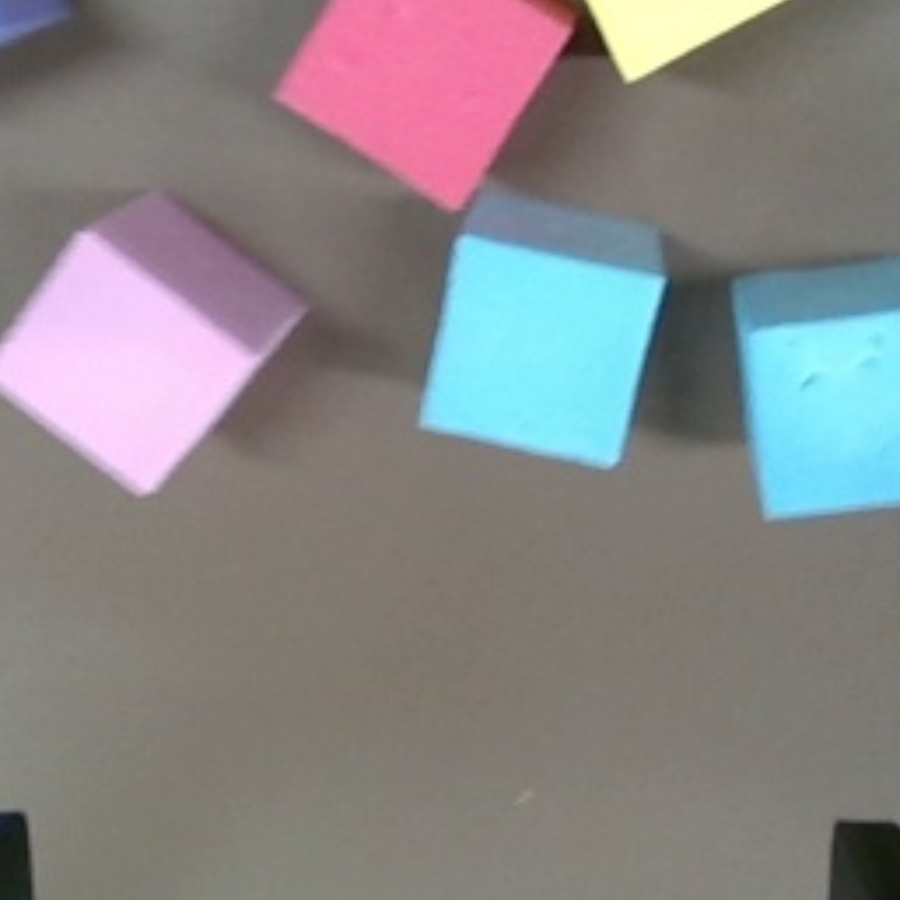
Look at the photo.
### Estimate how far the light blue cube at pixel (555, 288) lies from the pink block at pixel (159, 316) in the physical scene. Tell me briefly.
Around 11.7 cm, point to point.

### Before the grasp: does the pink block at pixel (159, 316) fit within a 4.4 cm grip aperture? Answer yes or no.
no

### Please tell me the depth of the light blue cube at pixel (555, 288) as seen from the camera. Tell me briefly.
The light blue cube at pixel (555, 288) sits about 38.6 cm away.

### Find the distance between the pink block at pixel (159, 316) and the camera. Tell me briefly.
Maybe 39.9 cm.

